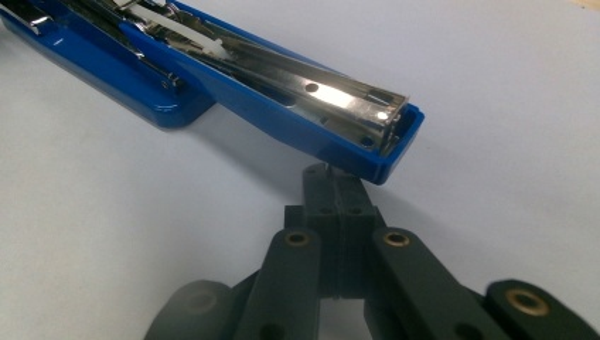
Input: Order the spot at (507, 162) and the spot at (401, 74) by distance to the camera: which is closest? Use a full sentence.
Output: Checking the spot at (507, 162) against the spot at (401, 74), the one with less depth is the spot at (507, 162).
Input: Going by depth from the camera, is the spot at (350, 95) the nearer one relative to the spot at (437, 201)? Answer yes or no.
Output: Yes.
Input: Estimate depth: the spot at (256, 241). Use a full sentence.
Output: From the viewpoint of this photo, the spot at (256, 241) is 10.7 centimetres away.
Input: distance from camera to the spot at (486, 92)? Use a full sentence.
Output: The camera is separated from the spot at (486, 92) by 15.1 centimetres.
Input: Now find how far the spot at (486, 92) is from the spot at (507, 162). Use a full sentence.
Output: The spot at (486, 92) lies at a distance from the spot at (507, 162) of about 4.1 centimetres.
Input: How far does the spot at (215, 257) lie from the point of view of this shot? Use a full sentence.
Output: From where the picture was taken, the spot at (215, 257) is about 10.3 centimetres away.
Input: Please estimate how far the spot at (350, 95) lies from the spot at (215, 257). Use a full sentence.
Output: The direct distance between the spot at (350, 95) and the spot at (215, 257) works out to 6.8 centimetres.
